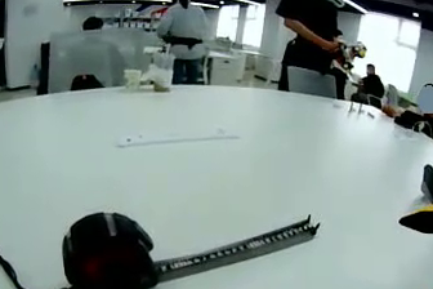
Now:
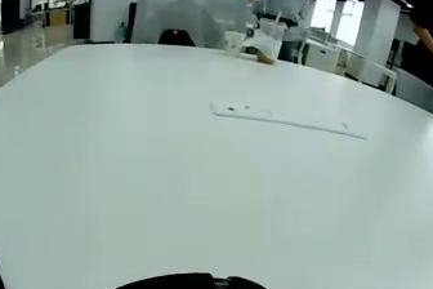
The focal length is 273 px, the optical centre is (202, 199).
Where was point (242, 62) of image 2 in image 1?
[141, 95]
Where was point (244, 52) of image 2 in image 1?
[142, 85]
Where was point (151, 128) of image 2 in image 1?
[76, 164]
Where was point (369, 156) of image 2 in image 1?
[239, 150]
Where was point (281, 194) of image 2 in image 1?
[163, 188]
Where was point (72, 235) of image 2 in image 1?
[42, 233]
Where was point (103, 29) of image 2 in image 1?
[18, 73]
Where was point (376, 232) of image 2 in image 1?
[233, 199]
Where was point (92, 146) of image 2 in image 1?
[40, 182]
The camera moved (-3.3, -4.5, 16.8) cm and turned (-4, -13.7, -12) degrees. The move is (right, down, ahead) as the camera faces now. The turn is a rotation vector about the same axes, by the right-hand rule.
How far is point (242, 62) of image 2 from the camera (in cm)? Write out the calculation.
Same point in image 1: (141, 95)
Lens distortion: too large to triangulate
Depth by eye ≈ 77.4 cm
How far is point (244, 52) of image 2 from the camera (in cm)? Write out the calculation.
Same point in image 1: (142, 85)
Lens distortion: too large to triangulate
Depth by eye ≈ 88.2 cm
